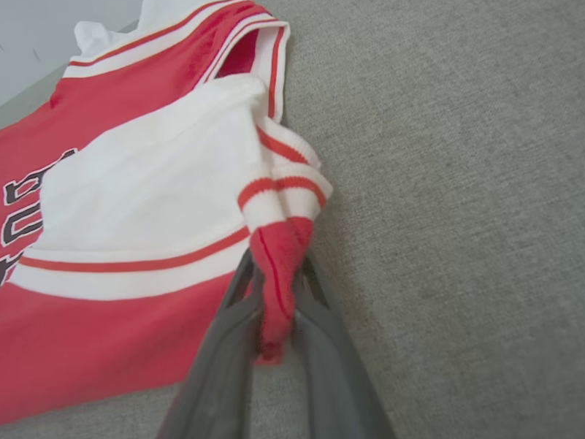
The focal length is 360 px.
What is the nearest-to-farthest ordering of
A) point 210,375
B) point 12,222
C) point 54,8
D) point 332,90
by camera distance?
1. point 210,375
2. point 332,90
3. point 12,222
4. point 54,8

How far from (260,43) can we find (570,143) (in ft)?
0.484

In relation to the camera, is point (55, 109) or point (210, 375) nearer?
point (210, 375)

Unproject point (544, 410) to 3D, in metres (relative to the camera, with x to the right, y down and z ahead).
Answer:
(0.059, 0.044, 0.079)

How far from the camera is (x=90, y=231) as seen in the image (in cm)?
15.3

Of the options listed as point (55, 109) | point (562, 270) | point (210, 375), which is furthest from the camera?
point (55, 109)

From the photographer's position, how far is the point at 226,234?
0.412 feet

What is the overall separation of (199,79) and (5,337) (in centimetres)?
15.1

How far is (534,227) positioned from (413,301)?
3.9 centimetres

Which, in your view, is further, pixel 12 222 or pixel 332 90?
pixel 12 222

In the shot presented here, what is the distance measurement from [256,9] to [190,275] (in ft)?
0.510

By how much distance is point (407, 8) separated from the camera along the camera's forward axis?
0.168 m

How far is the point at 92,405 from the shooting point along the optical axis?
0.413 feet

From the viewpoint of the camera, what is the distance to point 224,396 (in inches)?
2.43

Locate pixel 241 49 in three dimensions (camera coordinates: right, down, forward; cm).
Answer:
(-2.7, -9.0, 19.6)

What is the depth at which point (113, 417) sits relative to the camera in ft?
0.394

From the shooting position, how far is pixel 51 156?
22.3 centimetres

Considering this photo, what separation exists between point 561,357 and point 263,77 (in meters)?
0.159

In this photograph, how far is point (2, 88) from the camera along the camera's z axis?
544mm

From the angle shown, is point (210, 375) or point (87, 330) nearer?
point (210, 375)

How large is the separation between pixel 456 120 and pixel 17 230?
22.3cm

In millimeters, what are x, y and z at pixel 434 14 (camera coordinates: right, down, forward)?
(60, -87, 158)

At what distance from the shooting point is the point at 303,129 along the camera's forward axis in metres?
0.149
